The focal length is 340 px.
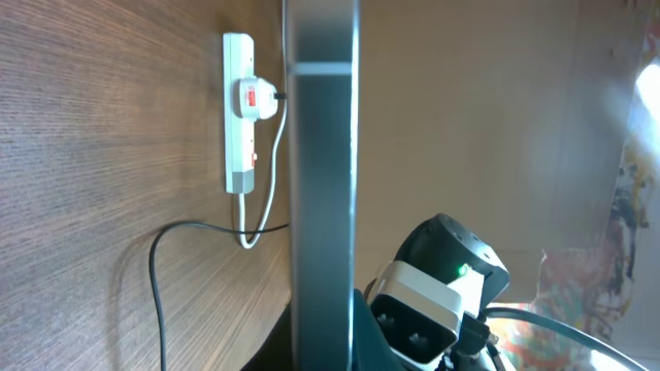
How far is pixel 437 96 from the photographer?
79.5 cm

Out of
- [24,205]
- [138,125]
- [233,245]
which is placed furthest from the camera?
[233,245]

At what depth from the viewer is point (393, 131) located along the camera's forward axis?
0.82 metres

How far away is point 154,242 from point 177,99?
0.14 m

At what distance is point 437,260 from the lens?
0.787 feet

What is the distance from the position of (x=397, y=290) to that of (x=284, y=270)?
684 millimetres

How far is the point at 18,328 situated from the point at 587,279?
10.055 ft

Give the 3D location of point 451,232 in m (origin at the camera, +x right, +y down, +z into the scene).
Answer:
(0.088, 0.034, 0.244)

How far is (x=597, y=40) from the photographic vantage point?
751mm

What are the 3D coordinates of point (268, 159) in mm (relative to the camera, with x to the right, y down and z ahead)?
(-116, -51, 626)

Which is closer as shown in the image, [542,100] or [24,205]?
[24,205]

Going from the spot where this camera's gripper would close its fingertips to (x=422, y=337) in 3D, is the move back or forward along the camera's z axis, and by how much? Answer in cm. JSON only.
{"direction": "forward", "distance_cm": 7.0}

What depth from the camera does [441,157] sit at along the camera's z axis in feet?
2.70

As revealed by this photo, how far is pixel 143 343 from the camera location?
28.3 centimetres

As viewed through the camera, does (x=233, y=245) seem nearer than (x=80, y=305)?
No

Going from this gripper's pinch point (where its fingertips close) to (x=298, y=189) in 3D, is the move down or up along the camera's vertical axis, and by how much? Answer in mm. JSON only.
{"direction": "up", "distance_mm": 33}

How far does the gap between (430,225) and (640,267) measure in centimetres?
305.4

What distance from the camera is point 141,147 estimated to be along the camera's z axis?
269 mm

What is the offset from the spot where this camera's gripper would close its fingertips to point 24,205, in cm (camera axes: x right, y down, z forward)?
(-16.3, -2.3, 8.2)

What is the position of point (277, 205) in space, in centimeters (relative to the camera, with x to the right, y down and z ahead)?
(-11.2, 4.1, 70.7)

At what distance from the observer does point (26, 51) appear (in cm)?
17.5

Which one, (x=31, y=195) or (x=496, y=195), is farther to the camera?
(x=496, y=195)

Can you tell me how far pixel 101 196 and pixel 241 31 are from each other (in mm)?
330

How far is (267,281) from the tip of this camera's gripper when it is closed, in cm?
60.6

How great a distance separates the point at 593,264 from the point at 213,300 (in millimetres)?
2849

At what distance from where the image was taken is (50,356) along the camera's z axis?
0.645 ft

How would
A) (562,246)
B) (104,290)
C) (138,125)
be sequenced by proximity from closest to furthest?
1. (104,290)
2. (138,125)
3. (562,246)
